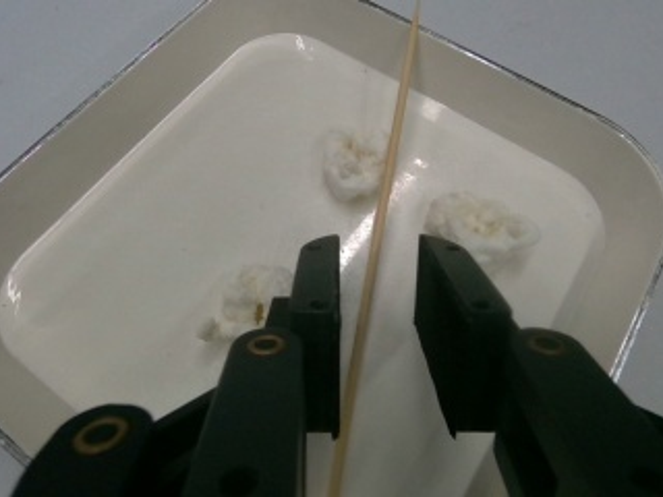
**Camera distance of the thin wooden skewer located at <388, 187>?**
The thin wooden skewer located at <388, 187> sits about 5.3 inches away.

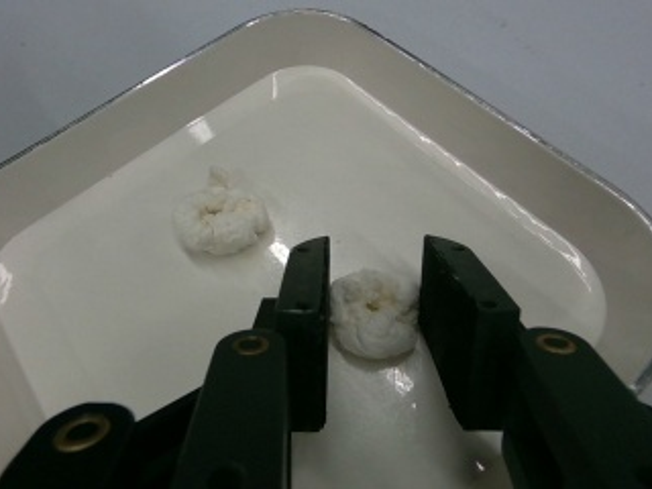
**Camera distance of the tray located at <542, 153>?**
The tray located at <542, 153> sits about 4.4 inches away.

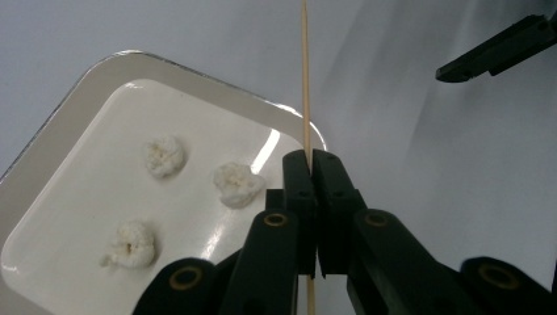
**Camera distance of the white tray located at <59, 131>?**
The white tray located at <59, 131> sits about 6.2 inches away.

